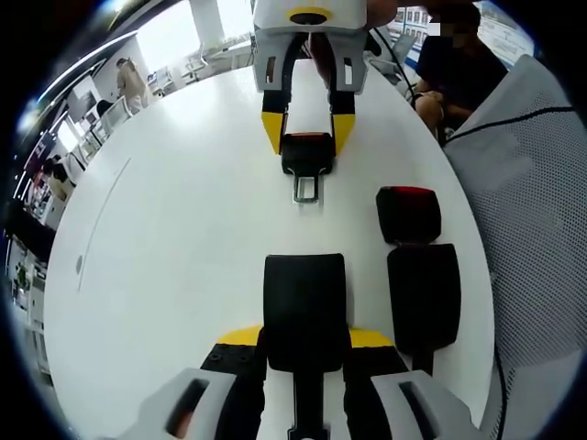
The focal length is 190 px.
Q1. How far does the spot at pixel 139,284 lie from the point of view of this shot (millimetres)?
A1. That's 140 millimetres.

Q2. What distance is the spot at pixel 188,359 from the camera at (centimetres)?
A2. The spot at pixel 188,359 sits about 11.1 centimetres away.

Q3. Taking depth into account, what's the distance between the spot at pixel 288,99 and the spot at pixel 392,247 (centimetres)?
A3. That's roughly 16.2 centimetres.

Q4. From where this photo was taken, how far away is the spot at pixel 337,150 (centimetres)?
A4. About 17.9 centimetres from the camera.

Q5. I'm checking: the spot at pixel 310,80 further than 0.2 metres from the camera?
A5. Yes.

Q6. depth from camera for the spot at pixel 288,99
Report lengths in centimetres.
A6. It's roughly 15.1 centimetres from the lens.

